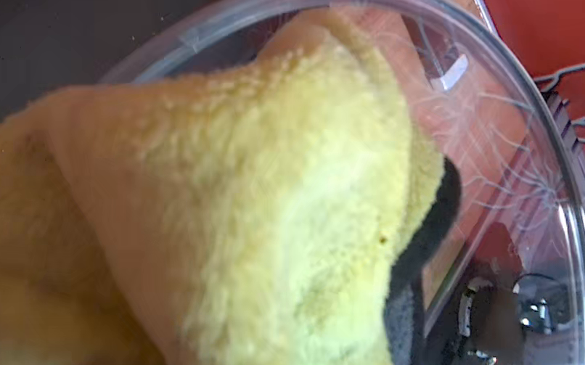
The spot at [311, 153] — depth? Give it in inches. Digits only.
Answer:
3.1
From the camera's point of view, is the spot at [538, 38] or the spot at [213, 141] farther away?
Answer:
spot at [538, 38]
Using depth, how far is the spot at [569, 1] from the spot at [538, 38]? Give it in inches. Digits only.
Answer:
2.6
